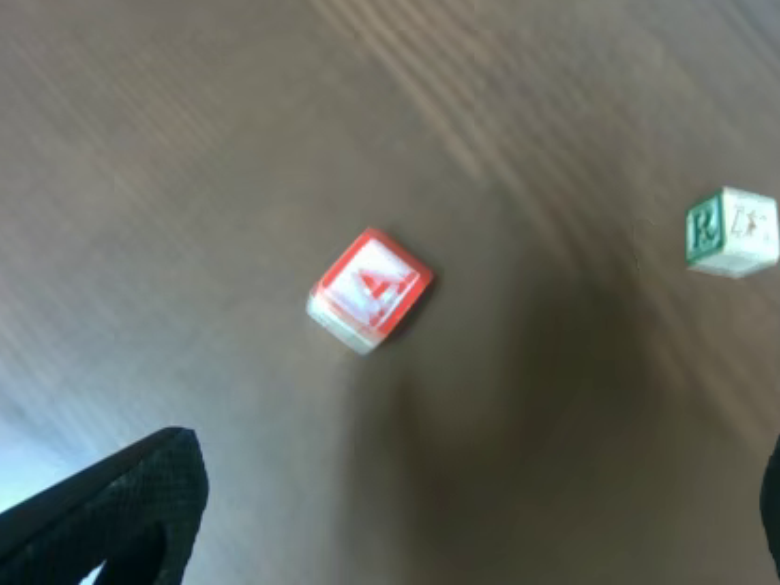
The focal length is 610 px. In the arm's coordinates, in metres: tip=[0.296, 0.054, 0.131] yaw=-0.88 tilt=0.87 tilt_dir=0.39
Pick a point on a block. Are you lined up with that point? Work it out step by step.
Block: pixel (368, 291)
Where the gripper would land if it went straight down: (341, 469)
Gap right in the image ≈ -0.001 m
Gap up in the image ≈ 0.059 m
Image right, in the arm's axes = (cos(yaw), sin(yaw)) = (cos(-0.88), sin(-0.88)) = (0.637, -0.771)
Image up, in the arm's axes = (-sin(yaw), cos(yaw)) = (0.771, 0.637)
Move = gap right × image right + gap up × image up = -0.001 × (0.637, -0.771) + 0.059 × (0.771, 0.637) = (0.045, 0.038) m
Goal = tip + move = (0.296, 0.054) + (0.045, 0.038) = (0.341, 0.092) m
Distance to move = √(0.045² + 0.038²) = 0.059 m
Lined up (within 0.02 m)? 0.059 ≥ 0.02, so no
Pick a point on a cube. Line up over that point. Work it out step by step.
Cube: pixel (734, 248)
Where the gripper would land if it went straight down: (341, 469)
Gap right in the image ≈ 0.163 m
Gap up in the image ≈ 0.096 m
Image right, in the arm's axes = (cos(yaw), sin(yaw)) = (cos(-0.88), sin(-0.88)) = (0.637, -0.771)
Image up, in the arm's axes = (-sin(yaw), cos(yaw)) = (0.771, 0.637)
Move = gap right × image right + gap up × image up = 0.163 × (0.637, -0.771) + 0.096 × (0.771, 0.637) = (0.178, -0.065) m
Goal = tip + move = (0.296, 0.054) + (0.178, -0.065) = (0.474, -0.011) m
Distance to move = √(0.178² + (-0.065)²) = 0.189 m
Lined up already (within 0.02 m)? 0.189 ≥ 0.02, so no
